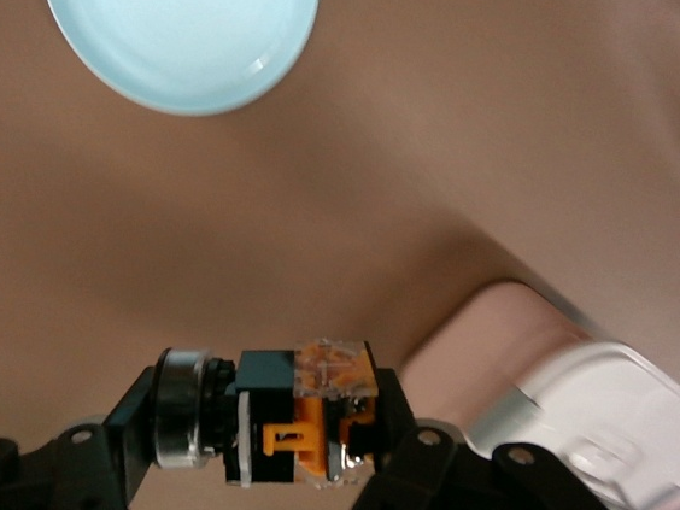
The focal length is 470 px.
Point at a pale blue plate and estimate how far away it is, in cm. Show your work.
Pixel: (191, 21)
Edge pixels: (58, 22), (312, 22)
Size in pixels = 312 - 58 = 254 px
Real size: about 17.8 cm
Depth = focal length * real size / size in pixels = 470 * 17.8 / 254 = 32.9 cm
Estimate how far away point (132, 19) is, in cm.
33.4
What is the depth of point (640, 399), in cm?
43.8
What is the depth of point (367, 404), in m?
0.13
